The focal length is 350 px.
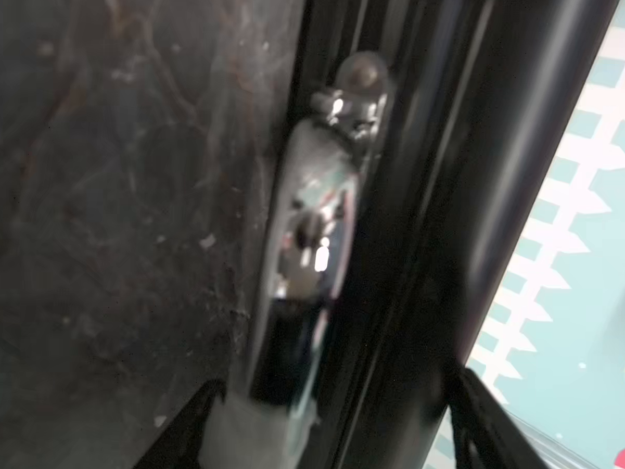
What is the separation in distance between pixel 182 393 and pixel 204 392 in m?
0.04

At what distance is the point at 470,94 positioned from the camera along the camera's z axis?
0.219 ft

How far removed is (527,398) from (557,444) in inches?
3.14

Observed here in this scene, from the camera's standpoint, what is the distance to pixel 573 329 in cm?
52.2

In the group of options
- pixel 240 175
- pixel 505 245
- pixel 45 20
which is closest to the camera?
pixel 45 20

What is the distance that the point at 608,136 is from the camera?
418 millimetres

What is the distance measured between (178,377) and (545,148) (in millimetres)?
112

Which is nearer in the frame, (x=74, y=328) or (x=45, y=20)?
(x=45, y=20)

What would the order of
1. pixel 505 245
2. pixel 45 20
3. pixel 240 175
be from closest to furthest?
1. pixel 45 20
2. pixel 505 245
3. pixel 240 175

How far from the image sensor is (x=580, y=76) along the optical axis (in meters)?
0.06

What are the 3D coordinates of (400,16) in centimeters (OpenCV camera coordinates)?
(1.9, -4.4, 7.1)

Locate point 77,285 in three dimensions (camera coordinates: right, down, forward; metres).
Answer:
(-0.047, 0.009, 0.074)

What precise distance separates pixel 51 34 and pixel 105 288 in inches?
1.85

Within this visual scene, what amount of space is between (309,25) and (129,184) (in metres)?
0.06

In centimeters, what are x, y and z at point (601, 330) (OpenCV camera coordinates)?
(42.4, 12.9, 50.0)

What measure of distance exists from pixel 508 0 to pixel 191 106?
0.07 meters

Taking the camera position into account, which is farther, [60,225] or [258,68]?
[258,68]

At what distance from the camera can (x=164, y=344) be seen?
101 millimetres

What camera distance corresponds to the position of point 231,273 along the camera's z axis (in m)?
0.11

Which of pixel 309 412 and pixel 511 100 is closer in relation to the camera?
pixel 511 100

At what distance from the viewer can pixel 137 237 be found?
0.08 meters

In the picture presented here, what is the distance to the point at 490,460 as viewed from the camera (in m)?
0.07

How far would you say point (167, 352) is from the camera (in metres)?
0.10
